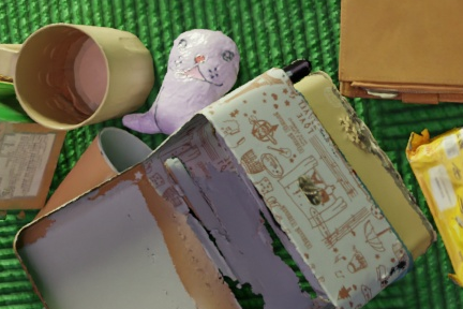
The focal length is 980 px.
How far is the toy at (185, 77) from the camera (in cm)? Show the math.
Endpoints: (219, 31), (150, 134)
True size ≈ 10.3 cm
Size in pixels = √((219 − 150)² + (134 − 31)²) = 124 px
Distance from the camera = focal length × true size / size in pixels = 980 × 10.3 / 124 = 81.4 cm
